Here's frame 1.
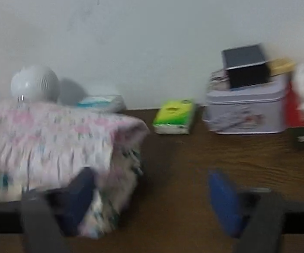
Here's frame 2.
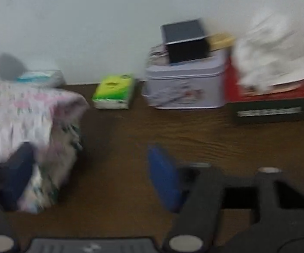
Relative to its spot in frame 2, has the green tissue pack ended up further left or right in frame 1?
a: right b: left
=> a: right
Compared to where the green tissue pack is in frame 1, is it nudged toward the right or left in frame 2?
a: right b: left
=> b: left
